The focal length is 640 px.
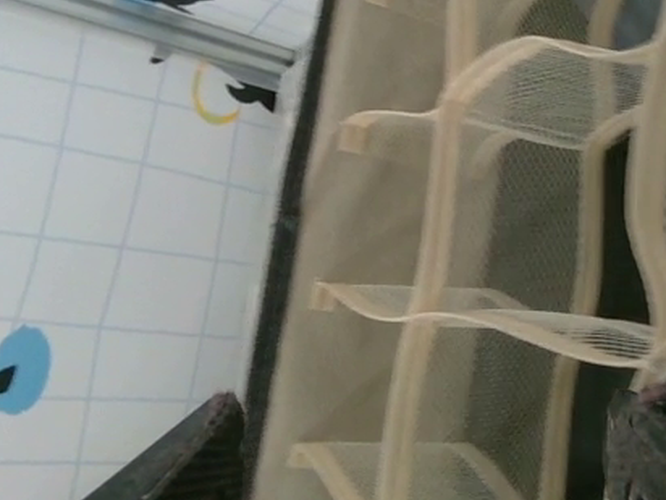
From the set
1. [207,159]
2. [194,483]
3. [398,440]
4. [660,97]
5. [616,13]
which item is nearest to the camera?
[194,483]

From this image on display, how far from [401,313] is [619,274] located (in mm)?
74

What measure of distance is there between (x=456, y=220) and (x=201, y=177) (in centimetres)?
57.7

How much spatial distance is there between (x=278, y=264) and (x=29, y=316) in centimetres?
51.2

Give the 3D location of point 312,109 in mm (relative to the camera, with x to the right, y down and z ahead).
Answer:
(-8, -55, 248)

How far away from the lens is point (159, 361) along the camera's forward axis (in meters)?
0.719

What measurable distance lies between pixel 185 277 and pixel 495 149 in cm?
57.1

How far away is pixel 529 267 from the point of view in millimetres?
213

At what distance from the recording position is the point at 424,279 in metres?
0.185

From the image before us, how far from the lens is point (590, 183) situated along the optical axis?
0.210m

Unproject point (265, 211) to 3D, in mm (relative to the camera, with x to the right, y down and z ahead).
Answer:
(-77, -47, 759)

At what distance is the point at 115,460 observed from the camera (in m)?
0.705

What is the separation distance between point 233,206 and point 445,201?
580 mm

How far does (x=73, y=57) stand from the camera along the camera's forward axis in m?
0.684

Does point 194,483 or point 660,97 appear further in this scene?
point 660,97

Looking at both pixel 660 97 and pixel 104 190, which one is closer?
pixel 660 97

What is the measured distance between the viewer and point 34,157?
67.3 cm

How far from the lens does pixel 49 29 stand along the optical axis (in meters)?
0.675

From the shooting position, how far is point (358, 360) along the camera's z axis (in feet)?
0.821

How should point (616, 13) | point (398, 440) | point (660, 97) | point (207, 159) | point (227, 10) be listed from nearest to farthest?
point (660, 97) < point (398, 440) < point (616, 13) < point (227, 10) < point (207, 159)

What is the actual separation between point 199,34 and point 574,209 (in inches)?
23.33

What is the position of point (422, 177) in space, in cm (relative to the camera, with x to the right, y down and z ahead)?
(3.6, -2.9, 24.9)

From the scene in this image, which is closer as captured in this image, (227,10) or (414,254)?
(414,254)
